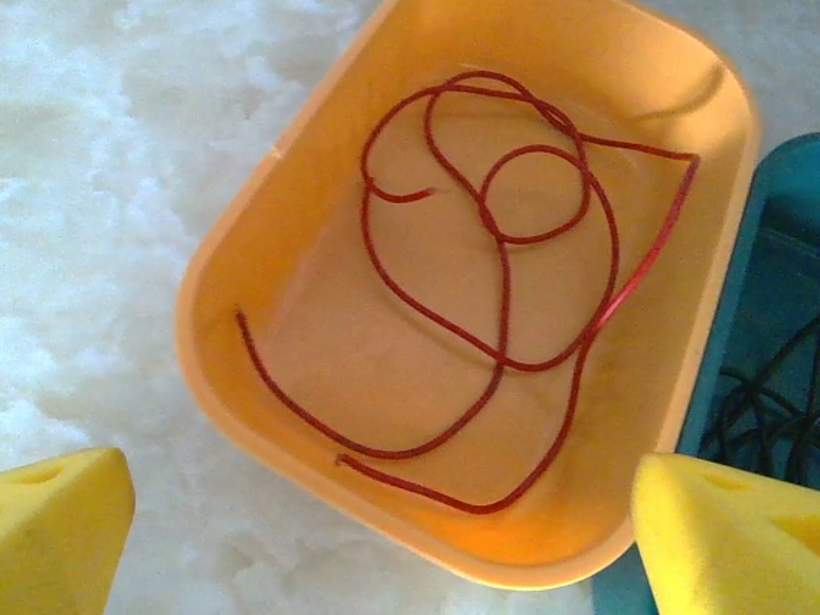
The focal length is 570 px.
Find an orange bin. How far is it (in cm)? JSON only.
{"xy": [384, 376], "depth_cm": 23.8}
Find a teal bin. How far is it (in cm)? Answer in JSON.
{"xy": [787, 268], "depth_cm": 27.8}
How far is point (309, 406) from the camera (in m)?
0.23
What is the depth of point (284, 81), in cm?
29.6
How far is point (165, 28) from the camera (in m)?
0.30
